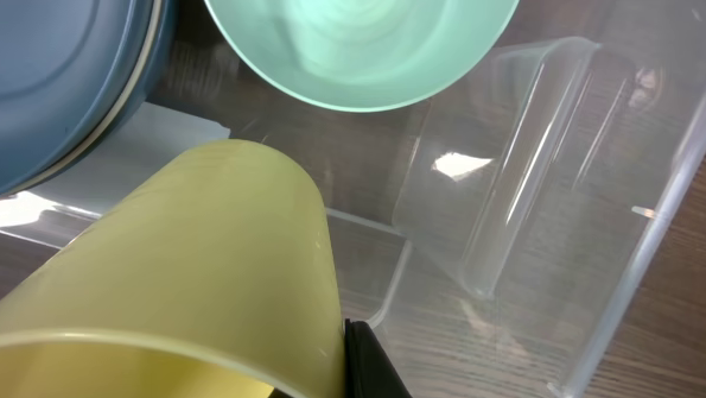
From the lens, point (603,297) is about 25 centimetres away.
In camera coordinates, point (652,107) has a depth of 22 centimetres.
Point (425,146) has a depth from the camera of 22 centimetres.
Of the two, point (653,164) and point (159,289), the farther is point (653,164).
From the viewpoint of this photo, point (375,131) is 21 centimetres away.
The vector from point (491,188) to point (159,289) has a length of 20 centimetres.
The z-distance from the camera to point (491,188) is 23 centimetres.
